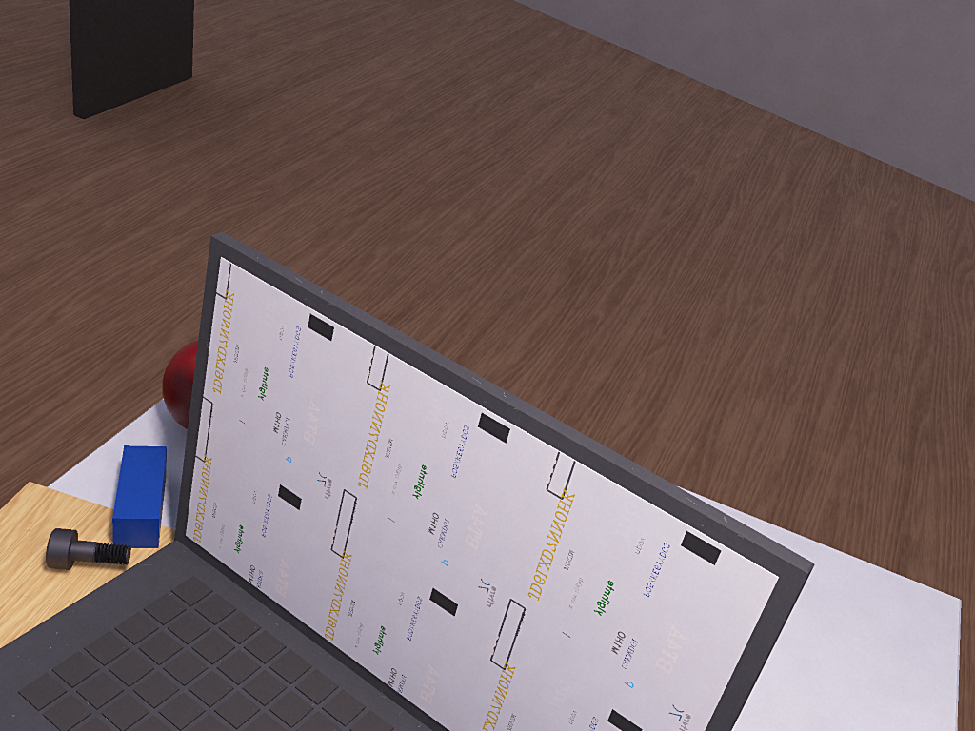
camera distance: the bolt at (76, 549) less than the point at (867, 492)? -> yes
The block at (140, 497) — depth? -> roughly 0.63 m
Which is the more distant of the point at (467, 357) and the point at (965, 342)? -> the point at (965, 342)
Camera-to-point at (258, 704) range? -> roughly 0.54 m
